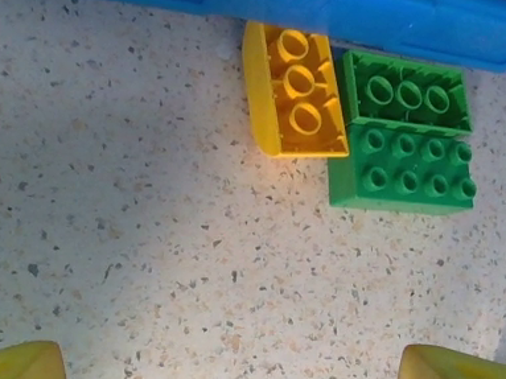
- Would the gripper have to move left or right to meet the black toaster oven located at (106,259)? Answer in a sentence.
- The camera can't see the black toaster oven from here.
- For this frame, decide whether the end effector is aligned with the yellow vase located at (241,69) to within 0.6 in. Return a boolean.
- I don't see any yellow vase in this image.
- Sideways adjustment for the yellow brick located at (296,107)? Tell me briefly.
- Probably 1.0 in right.
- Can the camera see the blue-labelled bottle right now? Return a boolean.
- False
